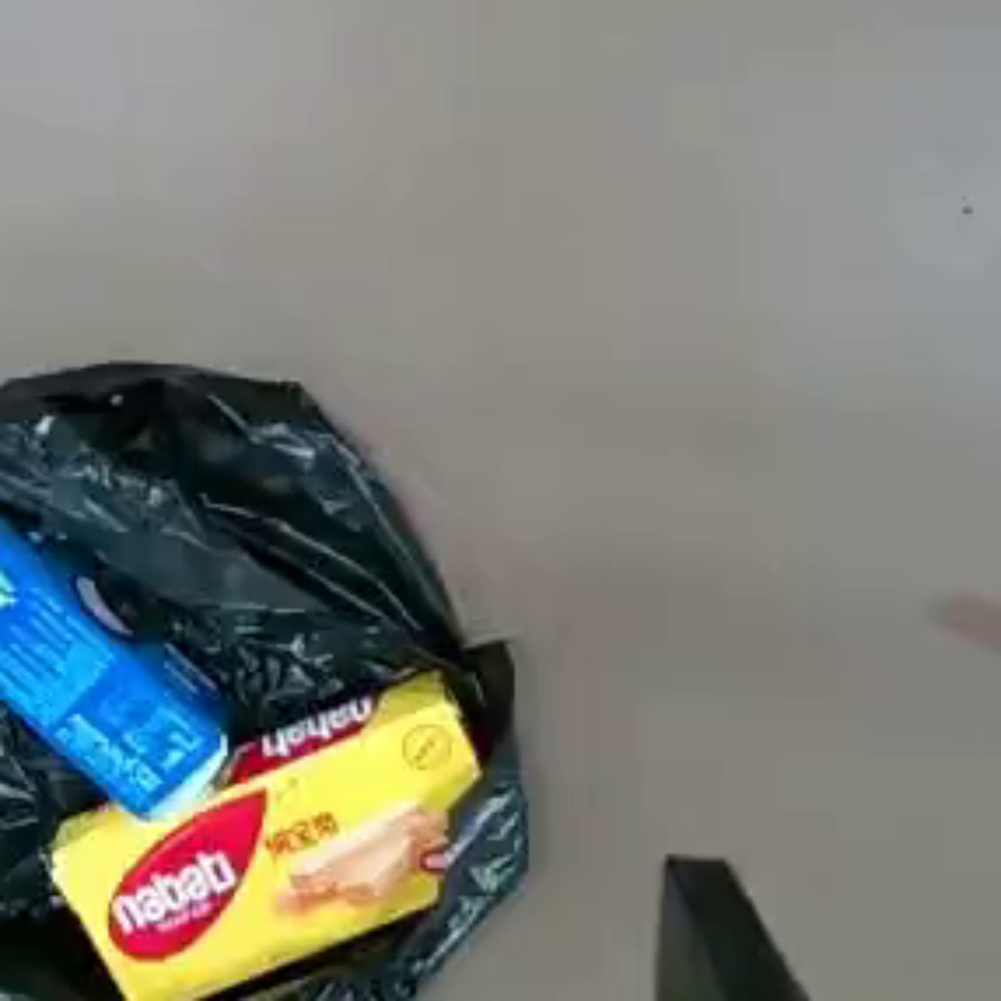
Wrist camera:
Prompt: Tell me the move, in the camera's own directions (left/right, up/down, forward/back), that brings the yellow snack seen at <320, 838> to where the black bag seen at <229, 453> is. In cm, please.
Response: left 4, up 18, back 3

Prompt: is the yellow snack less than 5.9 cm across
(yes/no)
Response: no

